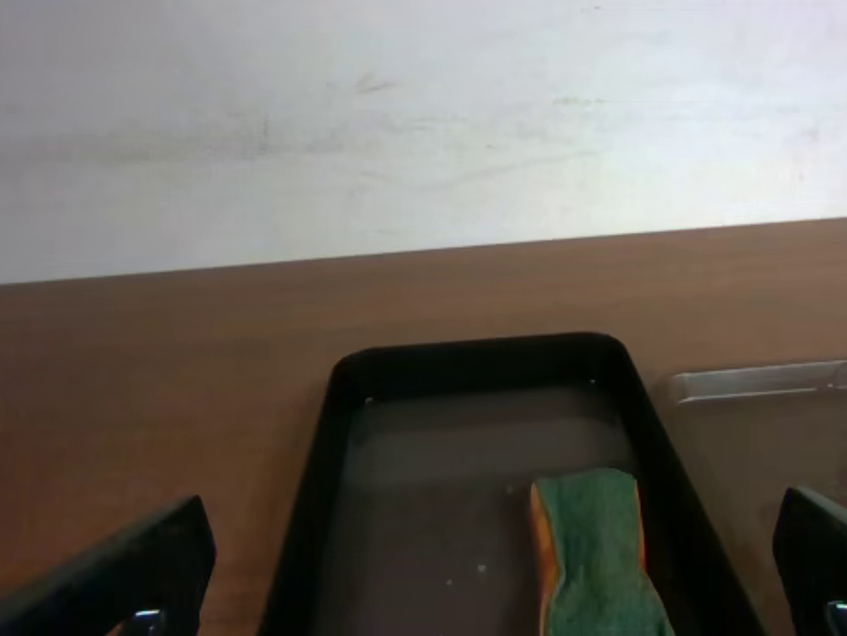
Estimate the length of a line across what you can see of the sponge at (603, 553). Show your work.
Real span ~ 4.7 cm
Edges: (536, 559), (642, 551)
Span in pixels = sqrt((642 - 536)**2 + (559 - 551)**2) = 106 px
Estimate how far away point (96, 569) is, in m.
0.068
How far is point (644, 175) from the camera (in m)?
0.613
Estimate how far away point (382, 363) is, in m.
0.383
